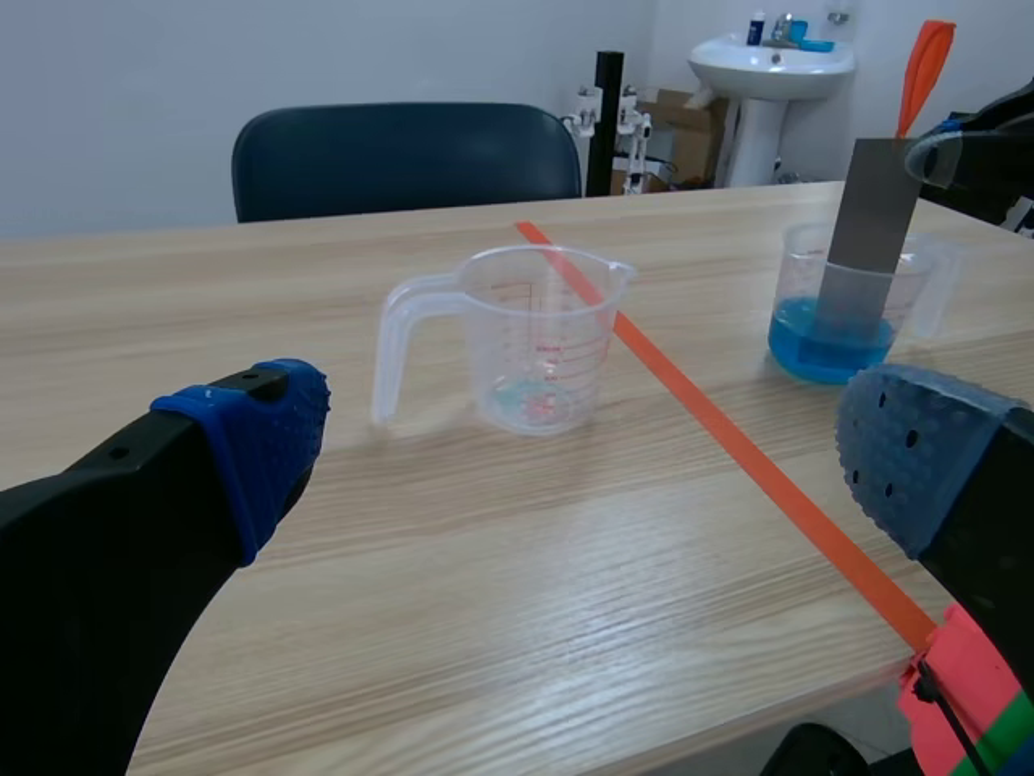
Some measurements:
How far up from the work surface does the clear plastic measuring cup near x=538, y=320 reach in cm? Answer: Around 8.7 cm
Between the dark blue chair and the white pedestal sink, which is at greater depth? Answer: The white pedestal sink
